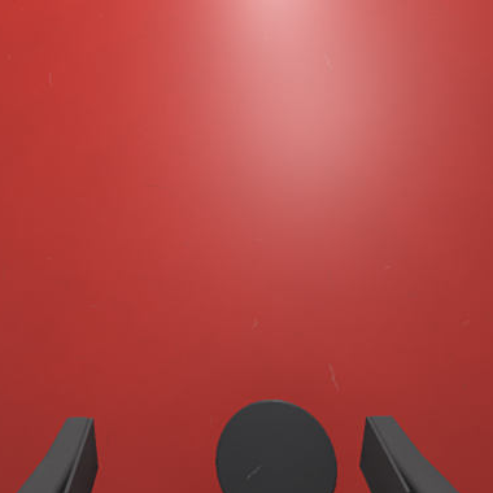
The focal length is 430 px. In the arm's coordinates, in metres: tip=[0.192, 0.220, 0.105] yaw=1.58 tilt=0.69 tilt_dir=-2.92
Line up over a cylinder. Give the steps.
Cylinder: at (275, 454)
Going straight down, the gripper lands at: (240, 434)
Error right in the image ≈ 0.015 m
Error up in the image ≈ -0.008 m
Image right, in the arm's axes = (cos(yaw), sin(yaw)) = (cos(1.58), sin(1.58)) = (-0.009, 1.000)
Image up, in the arm's axes = (-sin(yaw), cos(yaw)) = (-1.000, -0.009)
Move = error right * image right + error up * image up = 0.015 * (-0.009, 1.000) + (-0.008) * (-1.000, -0.009) = (0.008, 0.015) m
New position = tip + move = (0.192, 0.220) + (0.008, 0.015) = (0.200, 0.235) m
Length of the move = sqrt(0.008^2 + 0.015^2) = 0.017 m
Already lined up (within 0.02 m)? 0.017 < 0.02, so yes
